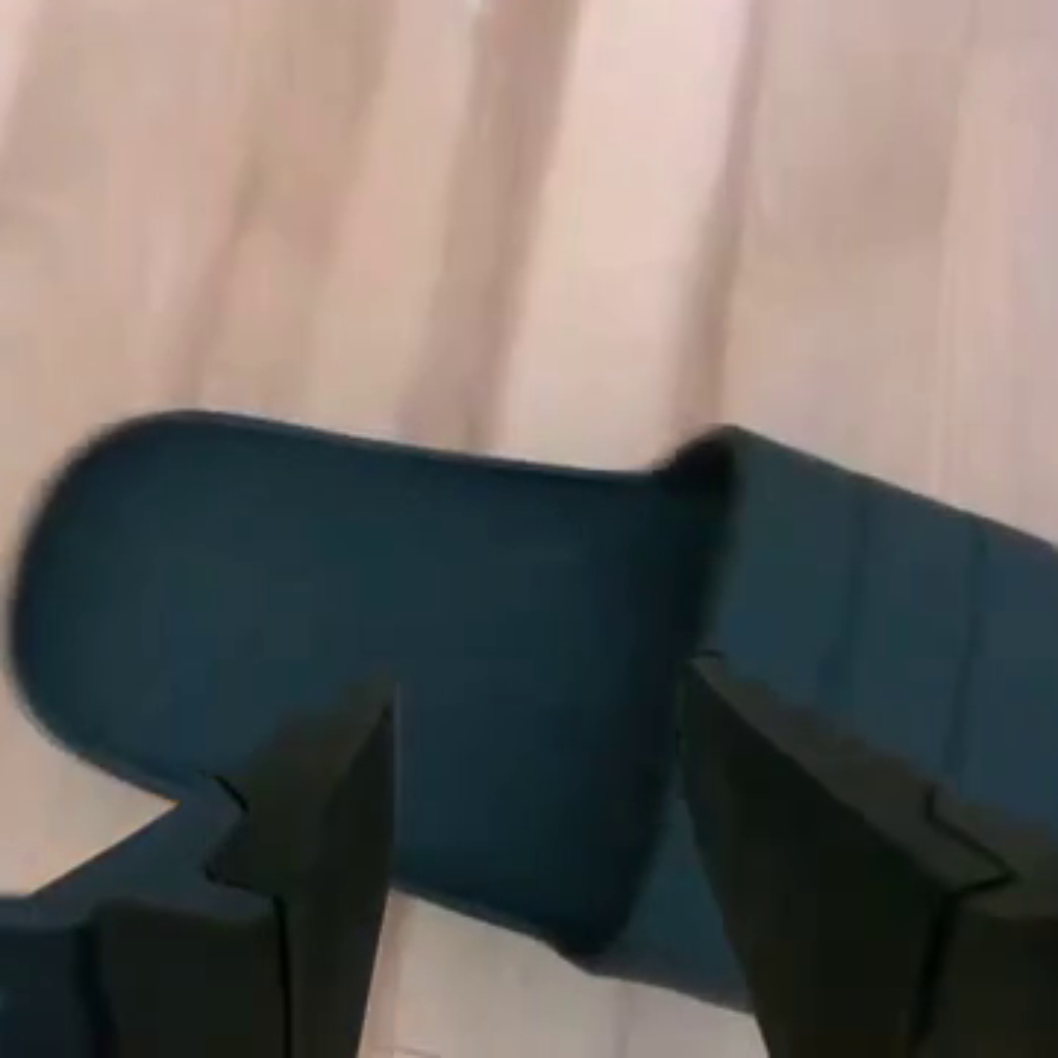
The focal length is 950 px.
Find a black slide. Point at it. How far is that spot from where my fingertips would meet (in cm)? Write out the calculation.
Where the fingertips would meet: at (537, 696), depth ≈ 10.9 cm
Black slide: at (268, 562), depth ≈ 18.8 cm
Forward = object depth - fingertip depth = 18.8 - 10.9 = 7.9 cm
Right of the fingertips ≈ -4.5 cm
Down from the fingertips ≈ -1.3 cm
Distance = √(forward² + right² + down²) = √(7.9² + (-4.5)² + (-1.3)²) = 9.2 cm
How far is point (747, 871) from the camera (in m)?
0.086
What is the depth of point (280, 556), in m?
0.188
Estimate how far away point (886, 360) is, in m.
0.213
